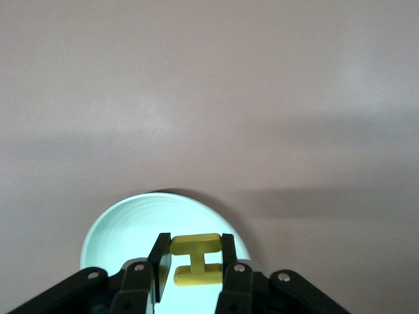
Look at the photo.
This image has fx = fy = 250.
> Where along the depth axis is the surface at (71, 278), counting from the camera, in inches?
4.2in
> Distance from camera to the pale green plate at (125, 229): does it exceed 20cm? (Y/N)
Y
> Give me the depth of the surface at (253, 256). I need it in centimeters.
29.5cm
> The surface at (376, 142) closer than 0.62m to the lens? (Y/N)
Y
